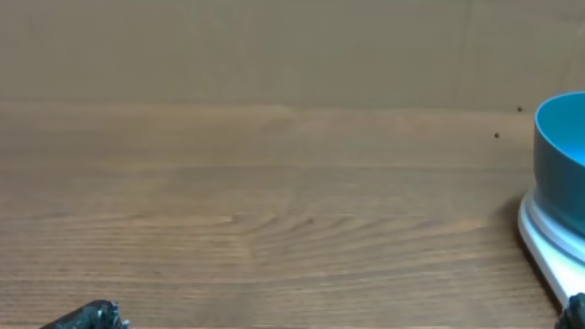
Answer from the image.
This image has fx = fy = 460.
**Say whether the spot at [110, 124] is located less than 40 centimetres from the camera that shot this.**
Nope.

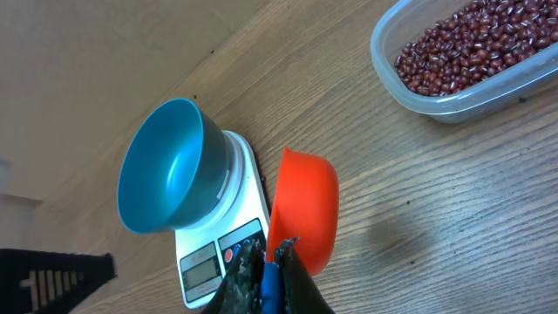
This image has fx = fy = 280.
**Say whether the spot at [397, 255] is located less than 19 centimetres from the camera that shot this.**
Nope.

